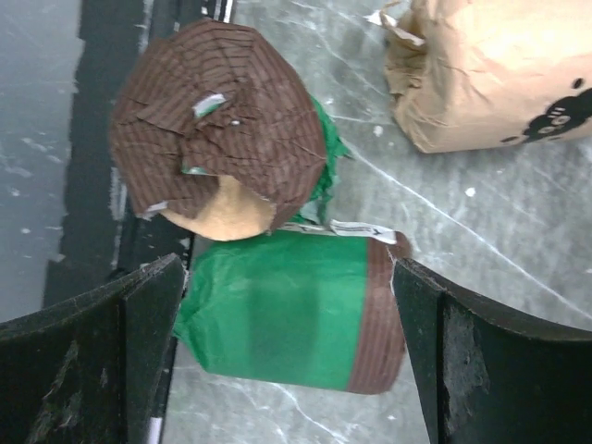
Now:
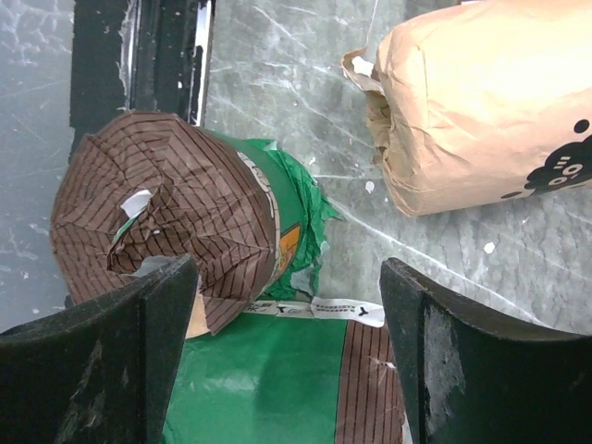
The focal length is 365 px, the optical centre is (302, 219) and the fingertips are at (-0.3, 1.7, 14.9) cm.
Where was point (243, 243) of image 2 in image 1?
[308, 150]
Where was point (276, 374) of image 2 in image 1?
[310, 275]
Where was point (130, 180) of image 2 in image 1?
[205, 84]
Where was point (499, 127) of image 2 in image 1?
[521, 76]
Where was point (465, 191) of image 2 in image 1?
[481, 130]
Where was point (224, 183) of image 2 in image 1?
[294, 96]
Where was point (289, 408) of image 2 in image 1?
[323, 302]
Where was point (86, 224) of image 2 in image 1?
[159, 122]
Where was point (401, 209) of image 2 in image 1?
[420, 145]
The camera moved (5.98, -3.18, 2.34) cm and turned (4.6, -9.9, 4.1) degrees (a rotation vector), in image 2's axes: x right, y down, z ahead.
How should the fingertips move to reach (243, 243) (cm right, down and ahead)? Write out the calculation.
Match in image 1: (308, 150)
Lens distortion: small
Without the rotation = (308, 150) rotated by (-4.6, 9.9, -4.1) degrees = (367, 177)
Parallax in x = 367 - 243 = 124 px
Pixels from centre = 367 - 302 = 65 px
Depth = (focal length × move right - pixels from centre × move ahead) / parallax = (365 × 5.98 - 65 × 2.34) / 124 = (2182.7 - 152.1) / 124 = 2030.6 / 124 = 16.4 cm
Right of the camera = (x - centre x) × depth / focal length = (243 - 302) × 16.4 / 365 = -2.7 cm
Down from the camera = (y - centre y) × depth / focal length = (243 - 219) × 16.4 / 365 = 1.1 cm
From the fingertips = (right, down, depth) - fingertips = (-2.7, 1.1, 16.4) - (-0.3, 1.7, 14.9) = (-2.4, -0.6, 1.5) cm
Would closing now pinch that exact spot? maybe
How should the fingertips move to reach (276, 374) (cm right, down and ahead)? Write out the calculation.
Match in image 1: (310, 275)
Lens distortion: small
Without the rotation = (310, 275) rotated by (-4.6, 9.9, -4.1) degrees = (380, 304)
Parallax in x = 380 - 276 = 104 px
Pixels from centre = 380 - 302 = 78 px
Depth = (focal length × move right - pixels from centre × move ahead) / parallax = (365 × 5.98 - 78 × 2.34) / 104 = (2182.7 - 182.52) / 104 = 2000.18 / 104 = 19.2 cm
Right of the camera = (x - centre x) × depth / focal length = (276 - 302) × 19.2 / 365 = -1.4 cm
Down from the camera = (y - centre y) × depth / focal length = (374 - 219) × 19.2 / 365 = 8.2 cm
From the fingertips = (right, down, depth) - fingertips = (-1.4, 8.2, 19.2) - (-0.3, 1.7, 14.9) = (-1.1, 6.5, 4.3) cm
Would closing now pinch that exact spot? no
